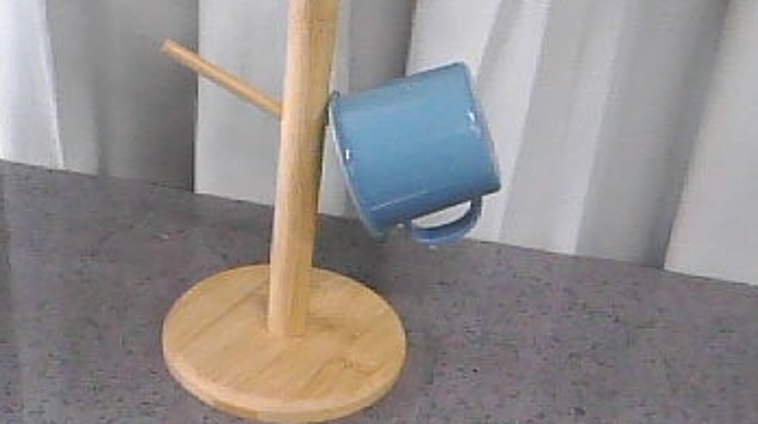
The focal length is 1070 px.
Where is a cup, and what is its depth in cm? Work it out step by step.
Pixel: (412, 140)
Opposite edges: (346, 180), (491, 141)
Apparent size = sqrt((491 - 346)^2 + (180 - 141)^2) = 150 px
Actual size ≈ 6.9 cm
Depth = focal length * actual size / apparent size = 1070 * 6.9 / 150 = 49.2 cm
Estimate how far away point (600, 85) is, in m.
0.642
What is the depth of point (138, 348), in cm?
57.3
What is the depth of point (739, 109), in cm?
63.4
